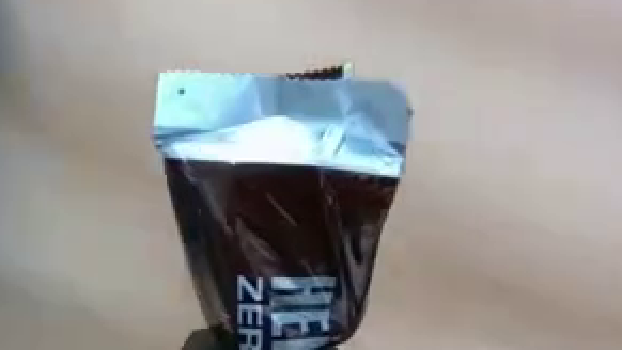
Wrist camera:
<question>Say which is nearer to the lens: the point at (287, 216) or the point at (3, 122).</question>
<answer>point at (287, 216)</answer>
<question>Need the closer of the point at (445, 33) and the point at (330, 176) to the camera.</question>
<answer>point at (330, 176)</answer>
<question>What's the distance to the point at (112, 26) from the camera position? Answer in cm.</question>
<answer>19.1</answer>
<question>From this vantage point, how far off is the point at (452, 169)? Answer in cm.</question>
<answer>19.9</answer>
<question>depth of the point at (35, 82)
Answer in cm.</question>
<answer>18.9</answer>
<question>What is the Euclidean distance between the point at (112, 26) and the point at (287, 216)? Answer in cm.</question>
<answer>12.5</answer>
